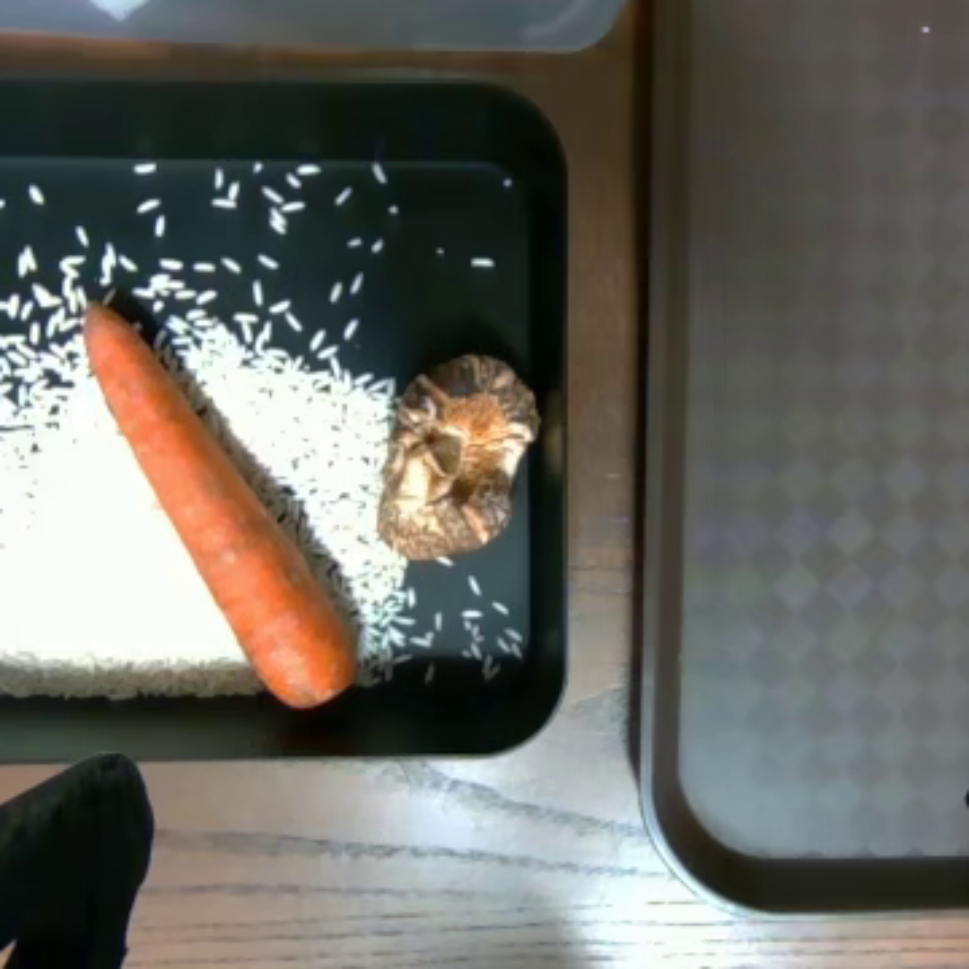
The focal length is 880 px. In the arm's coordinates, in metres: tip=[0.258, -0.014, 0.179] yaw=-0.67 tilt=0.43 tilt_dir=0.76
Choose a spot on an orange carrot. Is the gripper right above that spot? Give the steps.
Orange carrot: pixel (283, 620)
Going straight down, the gripper lands at: (522, 574)
Error right in the picture ≈ -0.070 m
Error up in the picture ≈ -0.010 m
Picture right, in the arm's axes = (cos(yaw), sin(yaw)) = (cos(-0.67), sin(-0.67)) = (0.784, -0.621)
Picture up, in the arm's axes = (-sin(yaw), cos(yaw)) = (0.621, 0.784)
Move = error right × picture right + error up × picture up = -0.070 × (0.784, -0.621) + (-0.010) × (0.621, 0.784) = (-0.061, 0.036) m
Goal = tip + move = (0.258, -0.014) + (-0.061, 0.036) = (0.197, 0.022) m
Length of the move = √((-0.061)² + 0.036²) = 0.071 m
Lined up (within 0.02 m)? 0.071 ≥ 0.02, so no
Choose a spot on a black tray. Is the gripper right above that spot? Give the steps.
Black tray: pixel (464, 133)
Going straight down, the gripper lands at: (522, 574)
Error right in the picture ≈ -0.020 m
Error up in the picture ≈ 0.136 m
Picture right, in the arm's axes = (cos(yaw), sin(yaw)) = (cos(-0.67), sin(-0.67)) = (0.784, -0.621)
Picture up, in the arm's axes = (-sin(yaw), cos(yaw)) = (0.621, 0.784)
Move = error right × picture right + error up × picture up = -0.020 × (0.784, -0.621) + 0.136 × (0.621, 0.784) = (0.069, 0.119) m
Goal = tip + move = (0.258, -0.014) + (0.069, 0.119) = (0.327, 0.105) m
Length of the move = √(0.069² + 0.119²) = 0.138 m
Lined up (within 0.02 m)? 0.138 ≥ 0.02, so no
